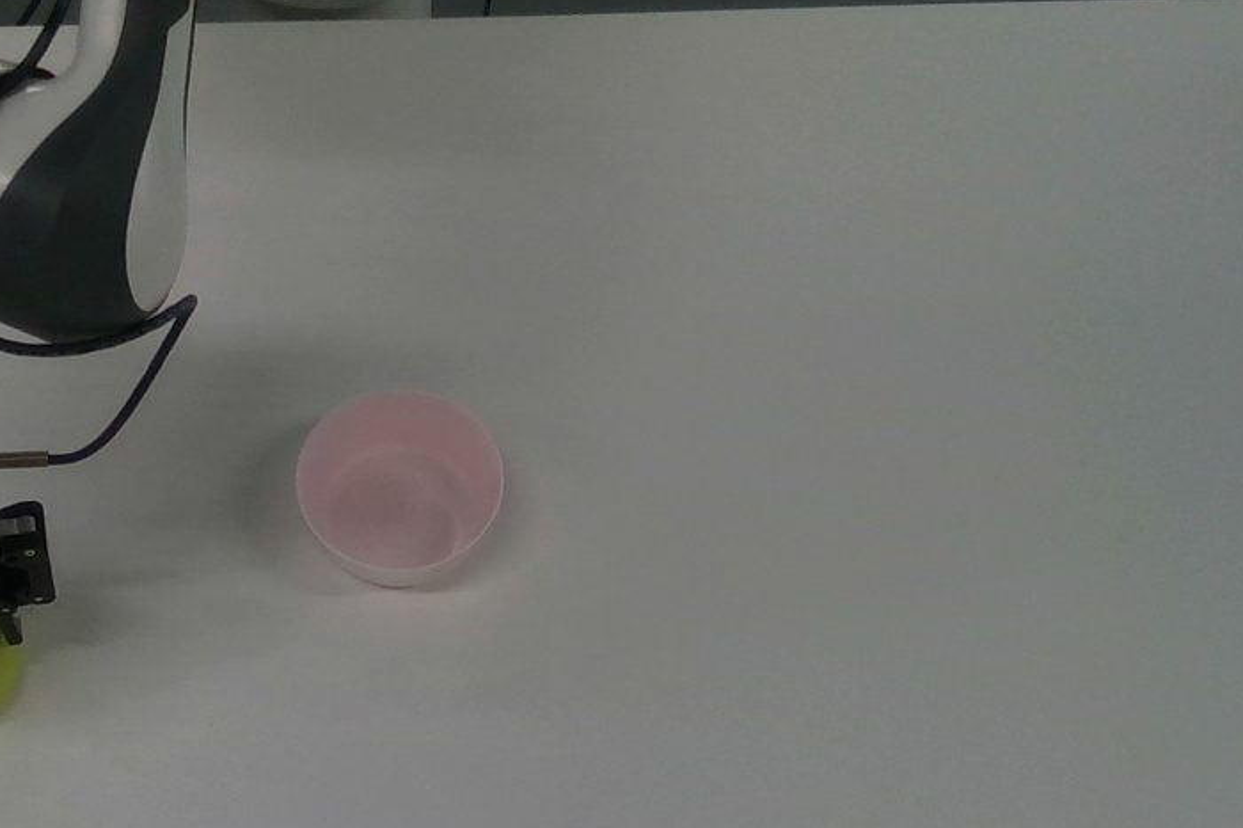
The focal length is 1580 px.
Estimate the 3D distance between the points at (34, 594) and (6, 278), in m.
0.237
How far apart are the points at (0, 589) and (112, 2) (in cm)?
31.6
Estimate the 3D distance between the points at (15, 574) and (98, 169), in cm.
28.3
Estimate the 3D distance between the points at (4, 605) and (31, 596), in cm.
1.6
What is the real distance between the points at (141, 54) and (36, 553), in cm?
26.2
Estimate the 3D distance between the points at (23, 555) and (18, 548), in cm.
0.6
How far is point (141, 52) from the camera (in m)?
0.609
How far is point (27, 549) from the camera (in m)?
0.768
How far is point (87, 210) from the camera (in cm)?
59.3
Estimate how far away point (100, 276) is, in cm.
60.9
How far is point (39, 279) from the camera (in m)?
0.603
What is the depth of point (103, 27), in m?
0.606
